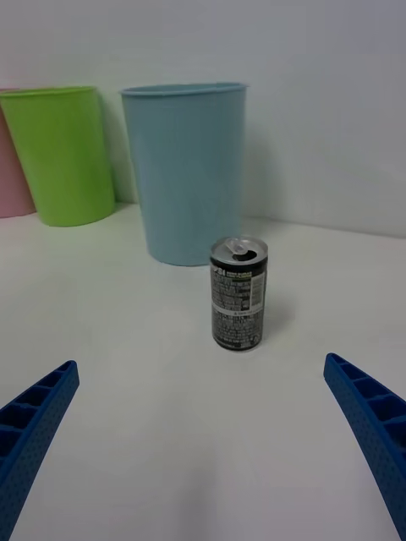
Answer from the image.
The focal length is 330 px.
The real-world length of the can near (239, 293) comes to approximately 109 mm.
The estimated width of the can near (239, 293) is 48 mm.
The depth at the can near (239, 293) is 287 mm.
From the lens, the light blue bin near (185, 170) is about 401 mm away.
